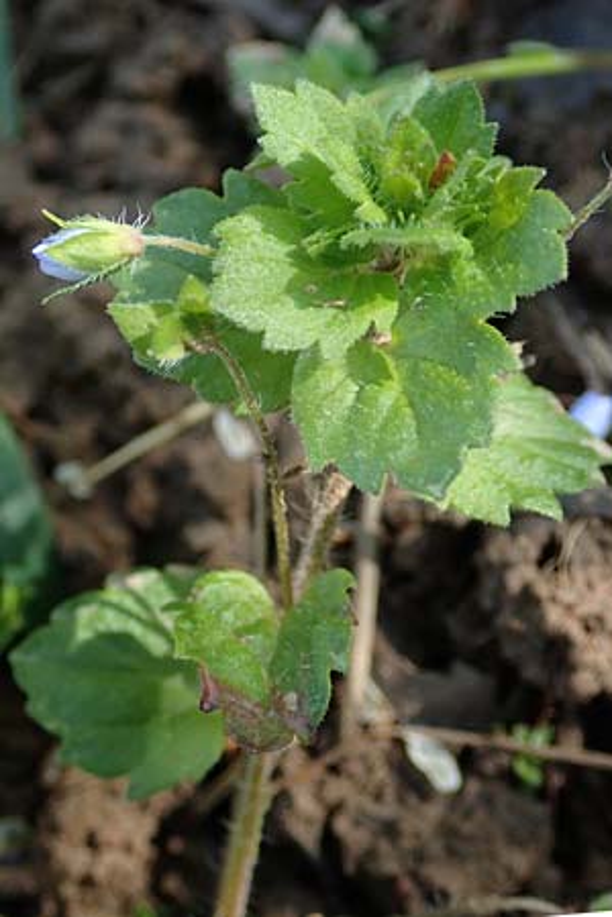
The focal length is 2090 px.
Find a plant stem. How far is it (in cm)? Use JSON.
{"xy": [266, 459], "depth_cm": 14.1}
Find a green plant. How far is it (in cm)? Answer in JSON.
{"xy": [527, 761], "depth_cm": 17.4}
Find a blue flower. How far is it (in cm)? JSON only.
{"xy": [88, 247], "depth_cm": 13.2}
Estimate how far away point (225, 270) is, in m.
0.132
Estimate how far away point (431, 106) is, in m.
0.138
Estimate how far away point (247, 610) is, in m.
0.150
